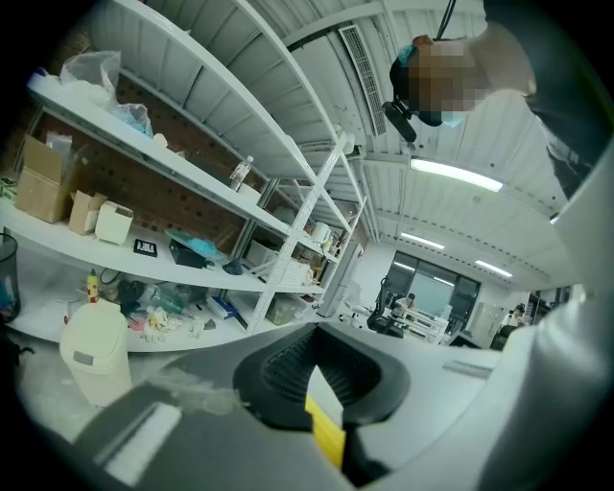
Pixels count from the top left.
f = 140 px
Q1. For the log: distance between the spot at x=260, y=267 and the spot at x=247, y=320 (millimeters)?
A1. 492 mm

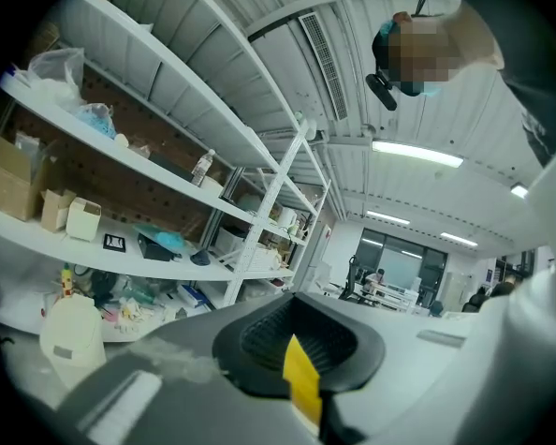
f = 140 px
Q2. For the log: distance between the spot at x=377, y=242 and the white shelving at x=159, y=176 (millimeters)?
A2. 5816 mm

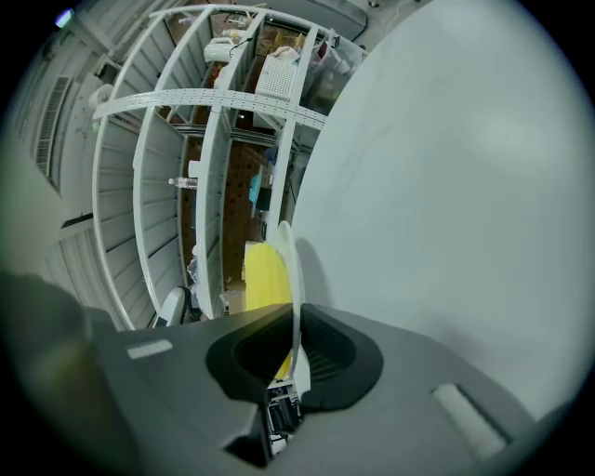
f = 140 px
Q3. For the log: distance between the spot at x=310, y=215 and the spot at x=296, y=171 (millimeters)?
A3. 1334 mm

